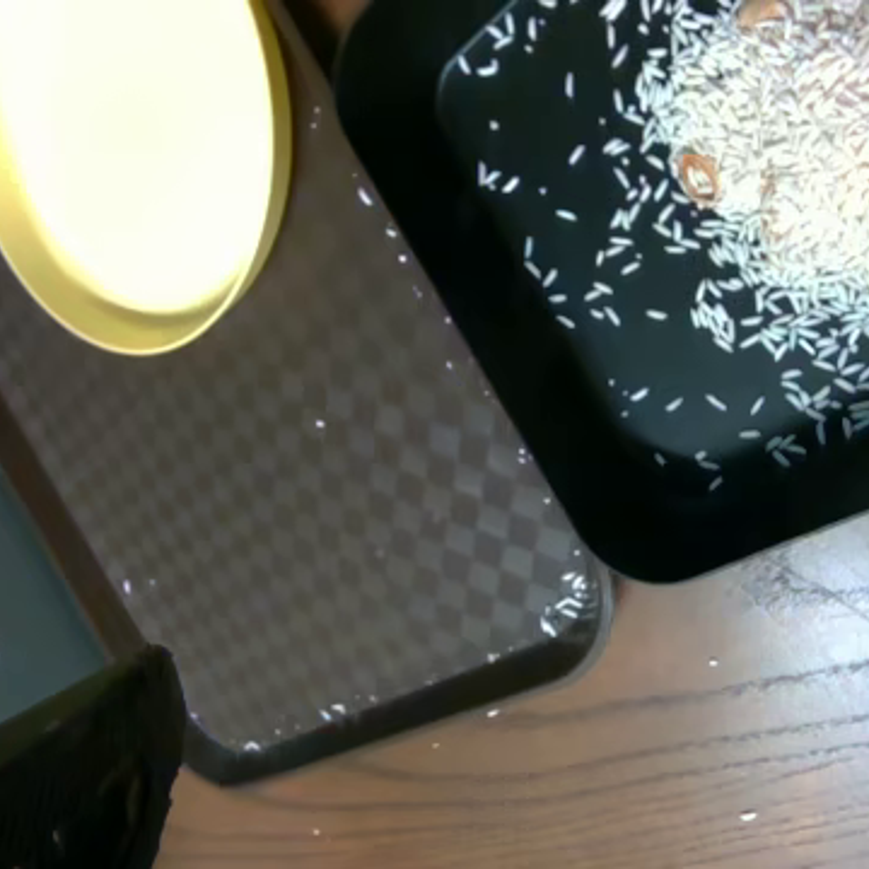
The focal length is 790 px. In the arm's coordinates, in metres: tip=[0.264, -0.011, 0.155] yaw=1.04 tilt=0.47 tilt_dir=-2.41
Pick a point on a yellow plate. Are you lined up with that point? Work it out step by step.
Yellow plate: pixel (124, 124)
Where the gripper would land: (763, 409)
Offset right in the picture ≈ -0.262 m
Offset up in the picture ≈ 0.090 m
Picture right, in the arm's axes = (cos(yaw), sin(yaw)) = (cos(1.04), sin(1.04)) = (0.506, 0.862)
Picture up, in the arm's axes = (-sin(yaw), cos(yaw)) = (-0.862, 0.506)
Move = offset right × picture right + offset up × picture up = -0.262 × (0.506, 0.862) + 0.090 × (-0.862, 0.506) = (-0.210, -0.180) m
Target = tip + move = (0.264, -0.011) + (-0.210, -0.180) = (0.054, -0.191) m
Length of the move = √((-0.210)² + (-0.180)²) = 0.277 m
Lined up (within 0.02 m)? 0.277 ≥ 0.02, so no
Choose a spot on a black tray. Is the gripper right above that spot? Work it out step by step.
Black tray: pixel (660, 527)
Where the gripper would land: (763, 409)
Offset right in the picture ≈ -0.026 m
Offset up in the picture ≈ -0.040 m
Picture right, in the arm's axes = (cos(yaw), sin(yaw)) = (cos(1.04), sin(1.04)) = (0.506, 0.862)
Picture up, in the arm's axes = (-sin(yaw), cos(yaw)) = (-0.862, 0.506)
Move = offset right × picture right + offset up × picture up = -0.026 × (0.506, 0.862) + (-0.040) × (-0.862, 0.506) = (0.021, -0.043) m
Target = tip + move = (0.264, -0.011) + (0.021, -0.043) = (0.285, -0.054) m
Length of the move = √(0.021² + (-0.043)²) = 0.048 m
Lined up (within 0.02 m)? 0.048 ≥ 0.02, so no
